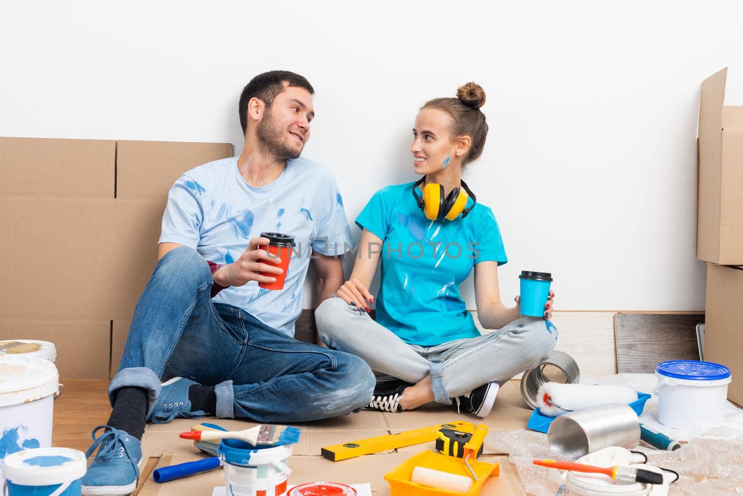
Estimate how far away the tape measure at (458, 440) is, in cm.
144.1
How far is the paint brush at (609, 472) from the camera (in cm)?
116.9
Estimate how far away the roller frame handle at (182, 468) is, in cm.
135.0
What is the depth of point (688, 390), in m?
1.780
